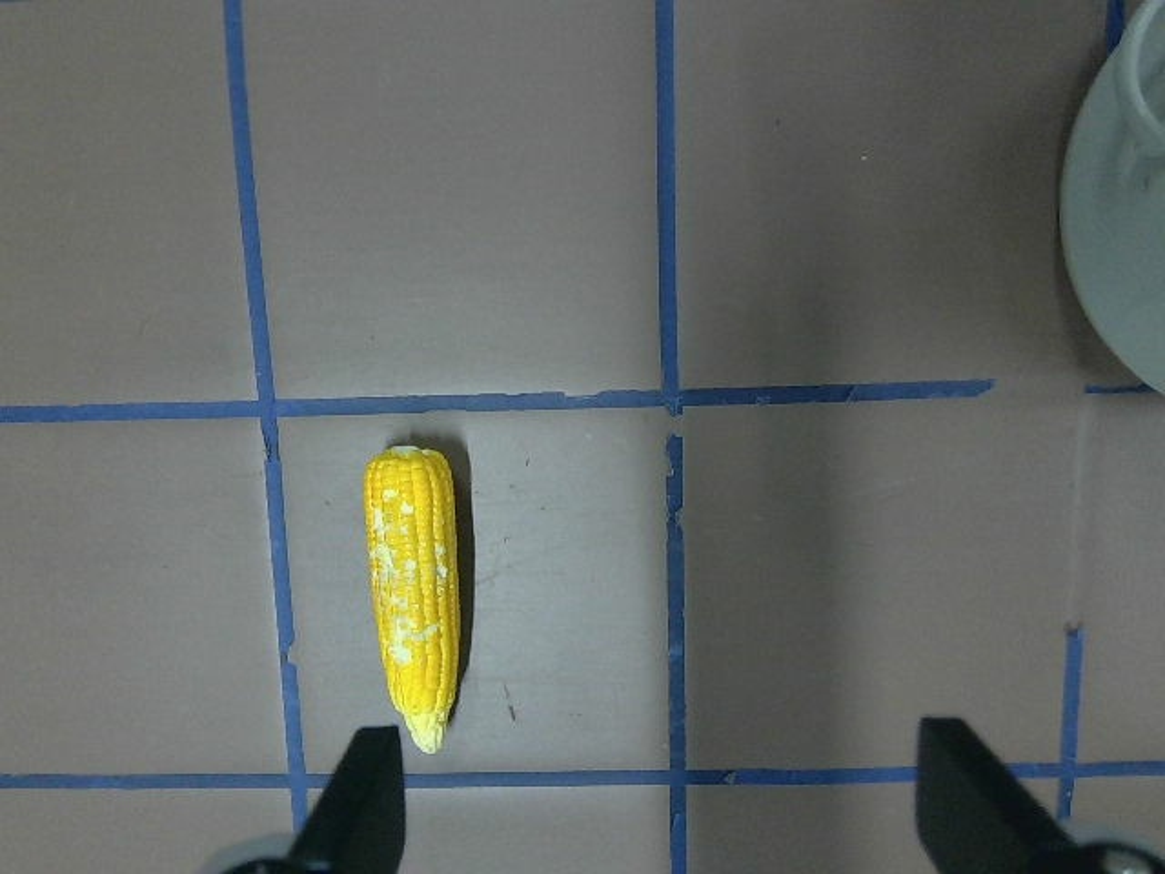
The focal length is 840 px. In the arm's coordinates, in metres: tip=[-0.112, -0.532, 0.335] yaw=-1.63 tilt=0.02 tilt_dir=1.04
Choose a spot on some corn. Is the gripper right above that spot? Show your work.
Corn: pixel (406, 477)
Spot straight below the gripper: (625, 479)
Error right in the picture ~ -0.117 m
Error up in the picture ~ 0.010 m
Picture right, in the arm's axes = (cos(yaw), sin(yaw)) = (cos(-1.63), sin(-1.63)) = (-0.059, -0.998)
Picture up, in the arm's axes = (-sin(yaw), cos(yaw)) = (0.998, -0.059)
Move = error right * picture right + error up * picture up = -0.117 * (-0.059, -0.998) + 0.010 * (0.998, -0.059) = (0.017, 0.116) m
Goal = tip + move = (-0.112, -0.532) + (0.017, 0.116) = (-0.095, -0.416) m
Distance to move = sqrt(0.017**2 + 0.116**2) = 0.117 m
Lined up (within 0.02 m)? 0.117 >= 0.02, so no
